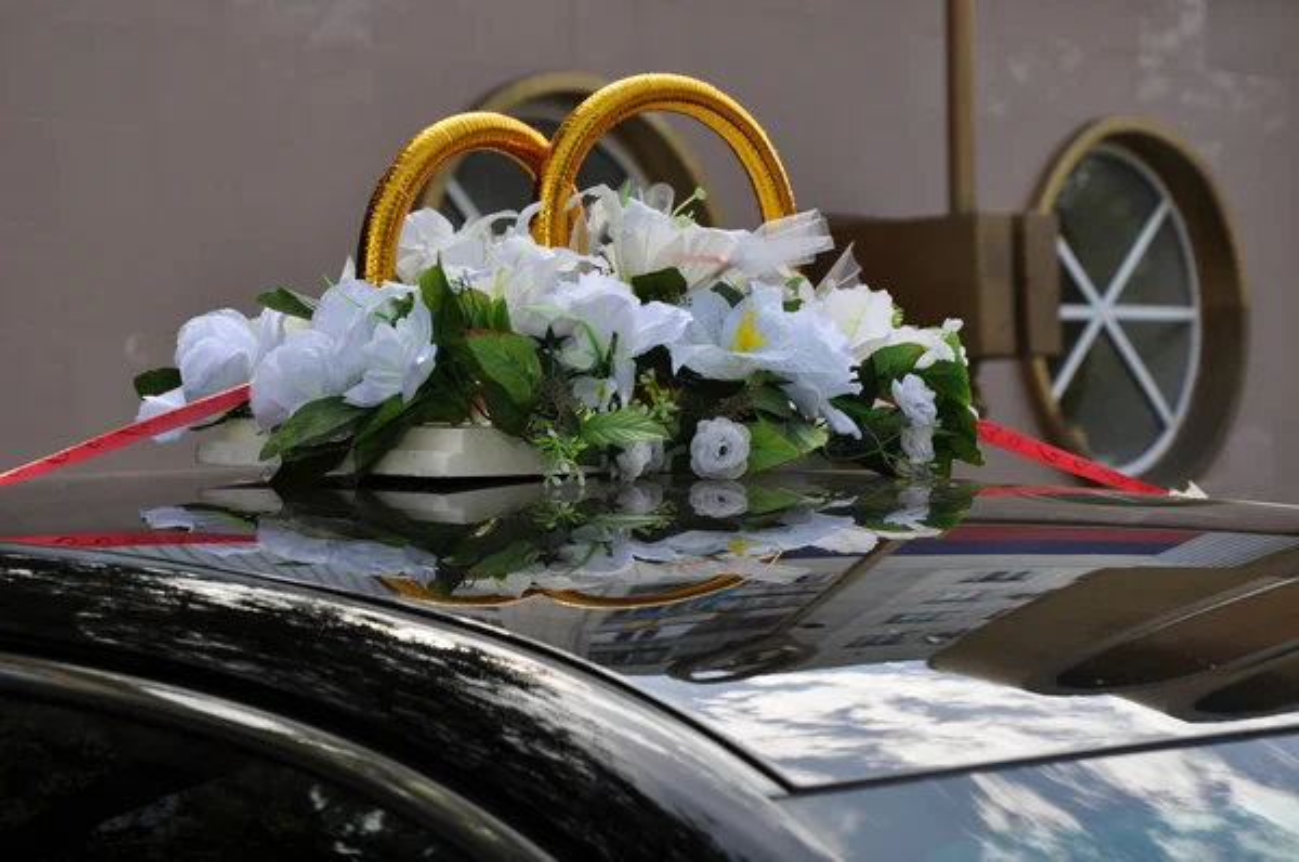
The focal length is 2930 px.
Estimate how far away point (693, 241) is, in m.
2.26
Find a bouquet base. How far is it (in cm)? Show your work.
Position in the image: (401, 460)
Edges: (202, 447), (544, 464)
Span in the image = √((544 - 202)² + (464 - 447)²) = 342 px
Real span ≈ 24.6 cm
Depth = focal length · real span / span in the image = 2930 · 24.6 / 342 = 210.8 cm
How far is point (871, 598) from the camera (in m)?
1.65
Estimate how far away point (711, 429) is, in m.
2.13
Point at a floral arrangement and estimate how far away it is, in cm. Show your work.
Position in the image: (592, 349)
Edges: (143, 375), (962, 356)
Span in the image = √((962 - 143)² + (375 - 356)²) = 819 px
Real span ≈ 61.0 cm
Depth = focal length · real span / span in the image = 2930 · 61.0 / 819 = 218.2 cm
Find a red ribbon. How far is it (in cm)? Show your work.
Position in the image: (1059, 460)
Edges: (979, 429), (1165, 492)
Span in the image = √((1165 - 979)² + (492 - 429)²) = 196 px
Real span ≈ 16.1 cm
Depth = focal length · real span / span in the image = 2930 · 16.1 / 196 = 240.7 cm
